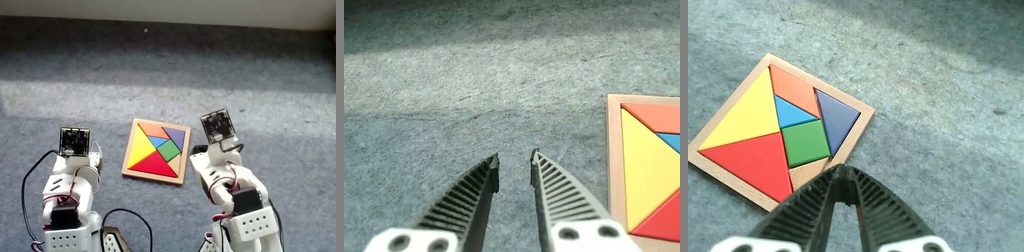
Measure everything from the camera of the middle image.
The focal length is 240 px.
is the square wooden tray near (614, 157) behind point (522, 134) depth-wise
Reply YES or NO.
NO

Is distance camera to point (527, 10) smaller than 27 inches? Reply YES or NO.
YES

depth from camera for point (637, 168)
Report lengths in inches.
Approx. 6.8 inches

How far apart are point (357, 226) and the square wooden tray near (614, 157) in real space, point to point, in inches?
Approx. 8.3 inches

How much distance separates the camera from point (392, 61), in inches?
Approx. 11.0 inches

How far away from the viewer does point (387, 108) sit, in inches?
Approx. 9.7 inches

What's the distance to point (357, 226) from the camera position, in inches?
Approx. 7.5 inches

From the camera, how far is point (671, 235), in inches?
Approx. 5.9 inches

